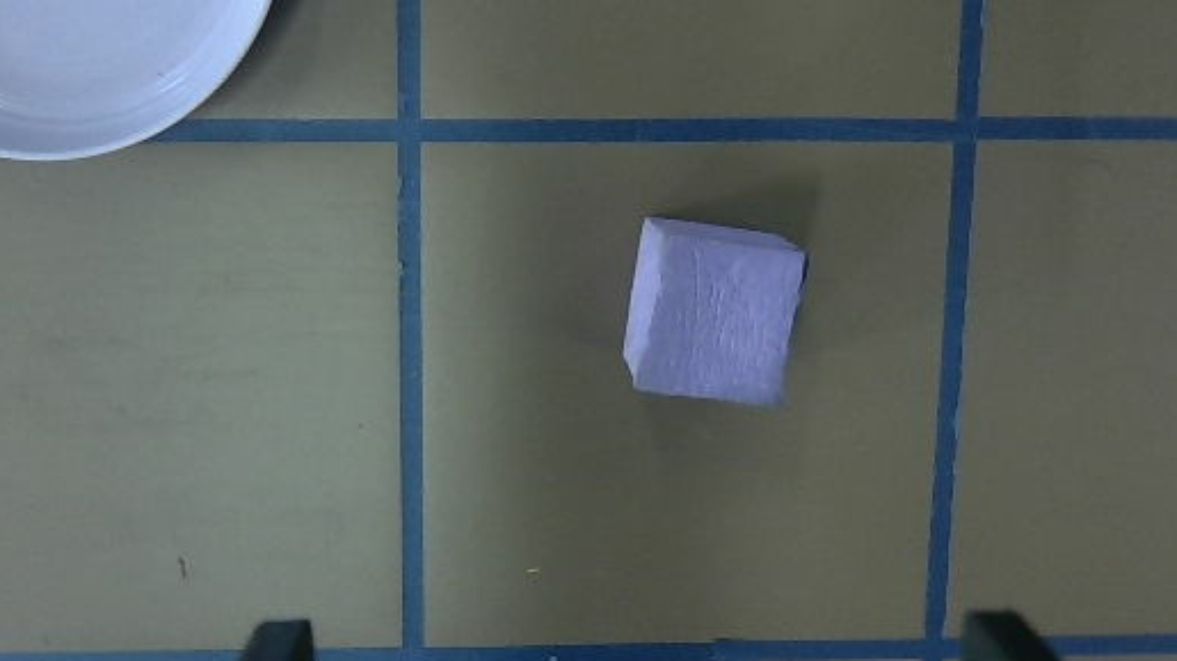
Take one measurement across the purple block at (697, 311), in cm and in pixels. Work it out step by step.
Actual size ≈ 6.6 cm
Endpoints: (630, 300), (790, 326)
Apparent size = sqrt((790 - 630)^2 + (326 - 300)^2) = 162 px
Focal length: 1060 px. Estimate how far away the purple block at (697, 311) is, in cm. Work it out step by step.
Distance from the camera = focal length * actual size / apparent size = 1060 * 6.6 / 162 = 43.2 cm
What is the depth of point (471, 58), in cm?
45.0
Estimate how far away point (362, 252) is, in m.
0.460
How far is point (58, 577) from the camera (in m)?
0.476
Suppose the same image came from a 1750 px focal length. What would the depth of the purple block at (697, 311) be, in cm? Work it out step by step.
Distance from the camera = focal length * actual size / apparent size = 1750 * 6.6 / 162 = 71.3 cm
